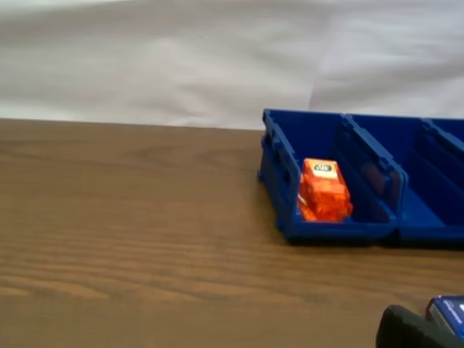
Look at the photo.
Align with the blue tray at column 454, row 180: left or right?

Right.

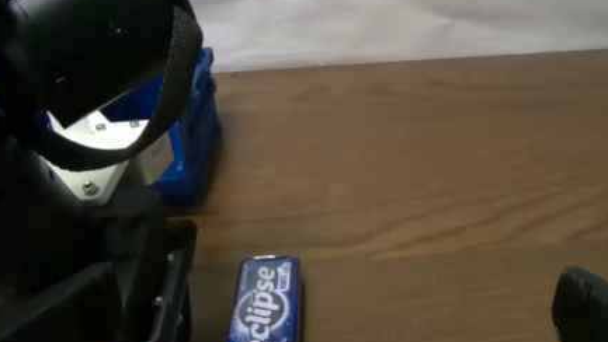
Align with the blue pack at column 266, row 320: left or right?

Left.

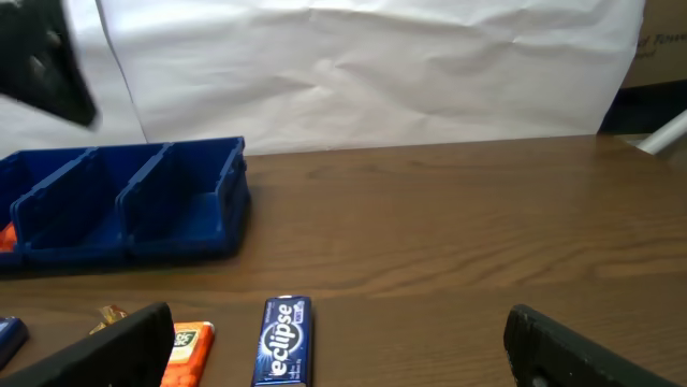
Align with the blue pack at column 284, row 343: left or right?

Left.

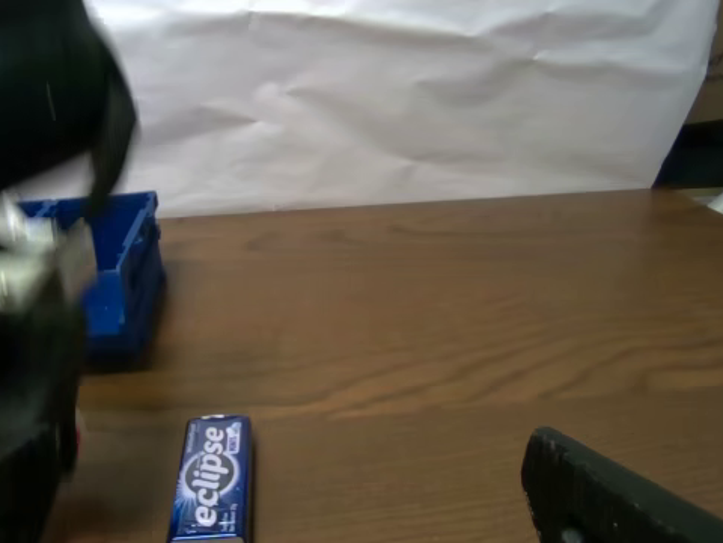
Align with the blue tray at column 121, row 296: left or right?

Left.

